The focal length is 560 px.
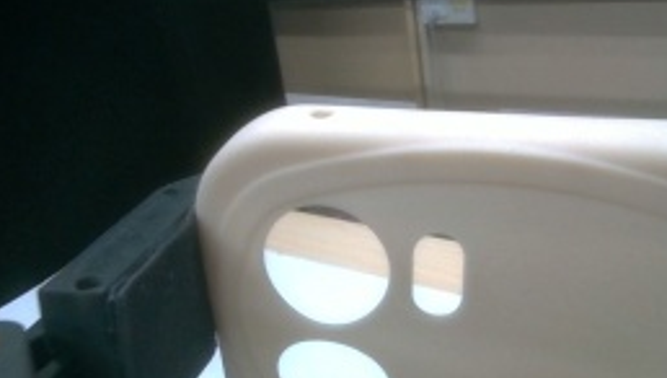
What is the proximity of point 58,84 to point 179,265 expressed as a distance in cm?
135.1

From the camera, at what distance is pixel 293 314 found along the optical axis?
0.284 ft

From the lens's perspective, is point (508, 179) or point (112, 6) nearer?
point (508, 179)

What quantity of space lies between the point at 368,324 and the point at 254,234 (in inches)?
0.82

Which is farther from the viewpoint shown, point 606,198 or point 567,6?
point 567,6

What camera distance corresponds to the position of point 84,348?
0.072 meters

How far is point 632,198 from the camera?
64 millimetres

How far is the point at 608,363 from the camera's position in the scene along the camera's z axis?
0.241ft

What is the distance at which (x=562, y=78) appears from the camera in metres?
1.545

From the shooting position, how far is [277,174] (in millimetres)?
78

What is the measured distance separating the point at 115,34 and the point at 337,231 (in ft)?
3.394

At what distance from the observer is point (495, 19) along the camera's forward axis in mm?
1571

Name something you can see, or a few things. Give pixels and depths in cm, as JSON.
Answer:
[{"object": "beige phone case", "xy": [500, 288], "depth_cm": 7.4}]

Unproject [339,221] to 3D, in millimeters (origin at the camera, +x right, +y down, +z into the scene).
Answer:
(9, 35, 623)

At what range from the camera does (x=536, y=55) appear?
155.4 cm

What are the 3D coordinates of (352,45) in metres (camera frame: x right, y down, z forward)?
(0.069, -0.487, 1.893)

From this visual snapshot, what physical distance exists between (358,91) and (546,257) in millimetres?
1946

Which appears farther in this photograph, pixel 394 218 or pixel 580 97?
pixel 580 97
